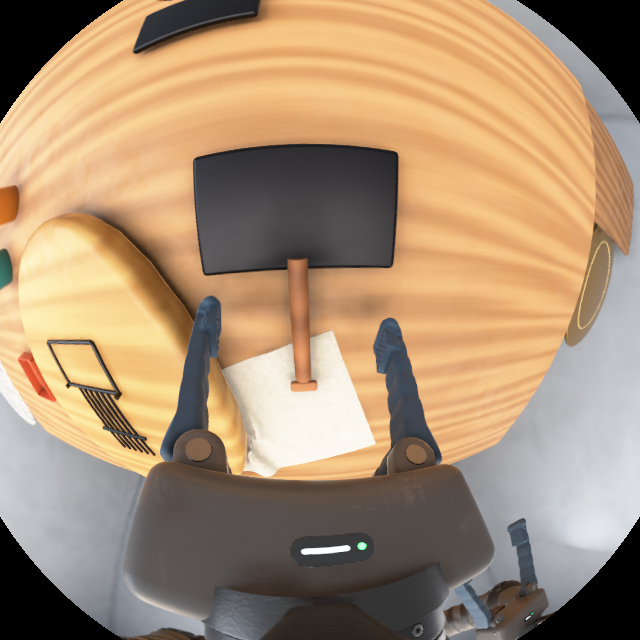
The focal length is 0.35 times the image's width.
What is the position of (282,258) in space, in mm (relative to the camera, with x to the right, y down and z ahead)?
(-29, -47, 167)

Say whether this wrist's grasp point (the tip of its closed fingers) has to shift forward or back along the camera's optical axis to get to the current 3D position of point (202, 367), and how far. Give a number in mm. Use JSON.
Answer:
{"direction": "back", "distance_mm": 79}

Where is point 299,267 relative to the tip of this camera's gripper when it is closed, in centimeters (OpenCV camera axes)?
(0.0, -4.2, -1.1)

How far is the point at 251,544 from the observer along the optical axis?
0.030 m

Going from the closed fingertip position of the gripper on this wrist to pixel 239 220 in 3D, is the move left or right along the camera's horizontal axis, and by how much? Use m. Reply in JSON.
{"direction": "left", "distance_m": 0.045}

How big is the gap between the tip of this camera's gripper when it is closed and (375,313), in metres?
0.079

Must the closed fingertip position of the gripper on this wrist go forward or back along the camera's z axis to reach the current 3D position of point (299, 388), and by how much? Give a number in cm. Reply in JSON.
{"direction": "forward", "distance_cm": 5.0}

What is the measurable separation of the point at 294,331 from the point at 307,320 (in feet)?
0.049

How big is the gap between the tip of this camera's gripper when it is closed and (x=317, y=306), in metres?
0.035

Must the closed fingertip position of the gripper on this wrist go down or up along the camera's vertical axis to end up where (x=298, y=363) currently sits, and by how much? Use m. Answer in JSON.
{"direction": "down", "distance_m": 0.037}

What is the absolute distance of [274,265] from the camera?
0.554ft

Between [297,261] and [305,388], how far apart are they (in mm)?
131

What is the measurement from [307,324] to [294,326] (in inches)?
0.44

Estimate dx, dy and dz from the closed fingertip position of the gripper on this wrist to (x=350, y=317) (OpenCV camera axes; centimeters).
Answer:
(4.4, -0.6, 3.7)

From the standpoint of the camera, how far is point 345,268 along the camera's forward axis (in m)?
0.191

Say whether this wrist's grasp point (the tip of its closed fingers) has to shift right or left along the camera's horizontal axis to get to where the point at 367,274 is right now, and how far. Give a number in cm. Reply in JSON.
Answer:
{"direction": "right", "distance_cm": 5.7}

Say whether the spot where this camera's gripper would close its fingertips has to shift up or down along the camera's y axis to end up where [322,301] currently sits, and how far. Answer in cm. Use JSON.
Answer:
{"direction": "up", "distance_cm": 2.0}

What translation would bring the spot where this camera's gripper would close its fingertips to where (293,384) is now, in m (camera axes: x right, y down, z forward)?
(-0.012, 0.062, 0.047)

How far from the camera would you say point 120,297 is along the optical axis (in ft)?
0.436

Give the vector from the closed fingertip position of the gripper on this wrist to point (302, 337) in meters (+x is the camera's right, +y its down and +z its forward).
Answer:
(0.000, 0.012, 0.017)
